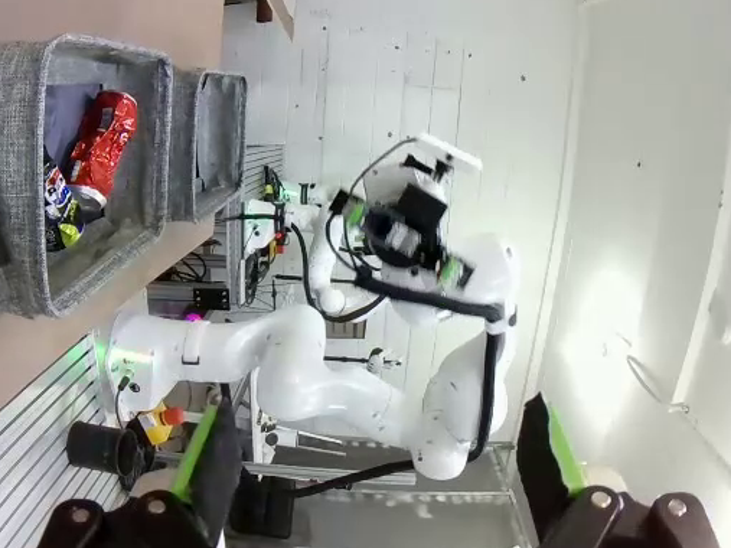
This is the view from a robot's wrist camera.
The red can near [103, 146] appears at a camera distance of 48.4 cm.
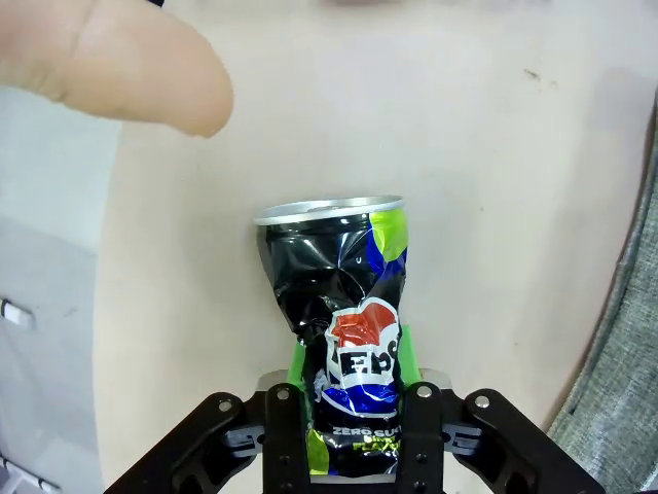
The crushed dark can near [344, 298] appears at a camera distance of 12.2 cm.
